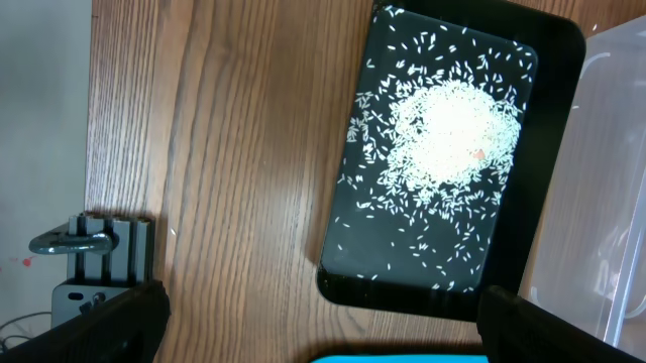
The black tray at (373, 276): nearer than 12 centimetres to the end effector's fingertips?
A: No B: Yes
Answer: A
